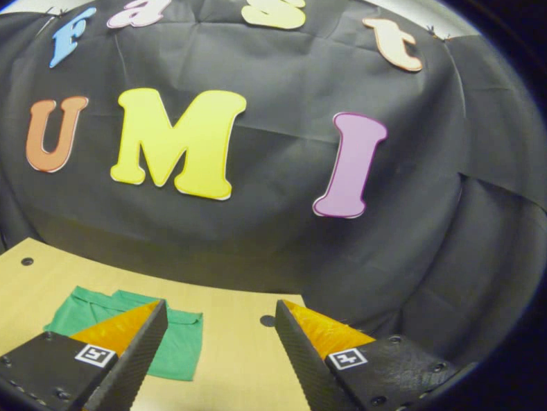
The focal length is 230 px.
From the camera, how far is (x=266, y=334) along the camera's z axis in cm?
51.3

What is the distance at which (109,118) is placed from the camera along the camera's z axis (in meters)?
0.441

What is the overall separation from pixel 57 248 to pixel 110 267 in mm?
267

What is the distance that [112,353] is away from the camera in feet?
0.169

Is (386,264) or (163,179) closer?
(163,179)

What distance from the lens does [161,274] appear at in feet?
2.032

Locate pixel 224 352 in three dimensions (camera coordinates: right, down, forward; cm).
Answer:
(-9.2, 40.1, 41.5)

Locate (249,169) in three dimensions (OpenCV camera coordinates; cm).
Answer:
(-5.7, -9.8, 53.1)

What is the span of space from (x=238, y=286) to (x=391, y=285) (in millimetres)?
532

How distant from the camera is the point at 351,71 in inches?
19.35

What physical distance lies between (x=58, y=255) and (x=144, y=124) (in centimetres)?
63.5

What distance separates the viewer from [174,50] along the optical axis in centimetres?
41.7

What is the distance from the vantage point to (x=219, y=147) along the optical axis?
1.661 ft

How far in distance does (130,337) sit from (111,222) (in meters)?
0.597

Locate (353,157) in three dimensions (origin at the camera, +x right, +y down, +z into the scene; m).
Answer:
(0.215, -0.139, 0.542)

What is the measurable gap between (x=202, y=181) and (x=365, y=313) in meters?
0.741

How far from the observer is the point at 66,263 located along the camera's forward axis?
1.588ft

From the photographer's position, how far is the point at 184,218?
21.48 inches

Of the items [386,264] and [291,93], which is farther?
[386,264]

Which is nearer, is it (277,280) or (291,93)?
(291,93)

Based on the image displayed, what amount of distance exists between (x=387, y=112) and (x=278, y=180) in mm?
396
